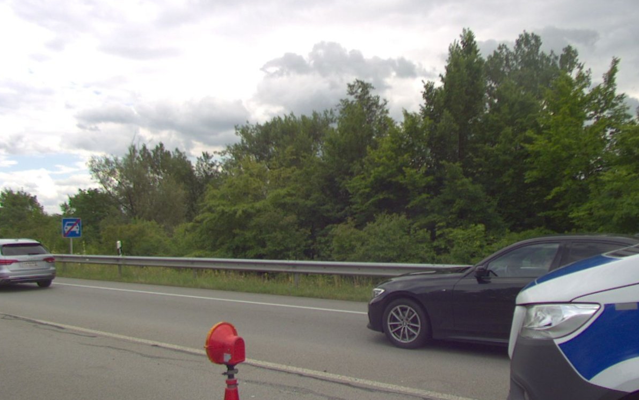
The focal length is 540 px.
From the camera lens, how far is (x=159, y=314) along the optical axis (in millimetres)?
10002

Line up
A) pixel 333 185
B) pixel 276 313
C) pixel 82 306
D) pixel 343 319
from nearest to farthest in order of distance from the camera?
pixel 343 319 → pixel 276 313 → pixel 82 306 → pixel 333 185

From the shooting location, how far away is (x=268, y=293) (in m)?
13.2

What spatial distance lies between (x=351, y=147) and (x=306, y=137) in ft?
15.8

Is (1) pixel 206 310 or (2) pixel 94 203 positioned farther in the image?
(2) pixel 94 203

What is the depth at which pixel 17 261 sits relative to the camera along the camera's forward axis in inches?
544

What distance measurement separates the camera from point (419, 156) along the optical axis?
1840 cm

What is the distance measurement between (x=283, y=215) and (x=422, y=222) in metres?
5.66

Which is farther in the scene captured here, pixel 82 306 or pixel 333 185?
pixel 333 185

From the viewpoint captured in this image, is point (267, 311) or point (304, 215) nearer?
point (267, 311)

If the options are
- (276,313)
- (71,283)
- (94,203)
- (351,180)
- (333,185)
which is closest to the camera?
(276,313)

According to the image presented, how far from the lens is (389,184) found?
19358 millimetres

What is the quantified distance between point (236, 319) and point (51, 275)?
7552 mm

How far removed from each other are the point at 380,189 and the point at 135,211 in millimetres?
37770

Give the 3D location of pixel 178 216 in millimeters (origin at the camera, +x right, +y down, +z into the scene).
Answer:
(-14463, 1649, 54530)

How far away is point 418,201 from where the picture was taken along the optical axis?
17.5 metres

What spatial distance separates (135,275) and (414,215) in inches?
396

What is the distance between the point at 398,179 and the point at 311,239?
6.64m

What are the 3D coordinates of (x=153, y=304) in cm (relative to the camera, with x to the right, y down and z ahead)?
(-362, 220, 1155)

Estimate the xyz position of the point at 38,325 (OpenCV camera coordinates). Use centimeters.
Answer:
(-483, 209, 909)

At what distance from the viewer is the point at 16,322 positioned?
30.9 ft

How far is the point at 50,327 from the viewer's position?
349 inches

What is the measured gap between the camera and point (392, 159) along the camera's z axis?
18.1m
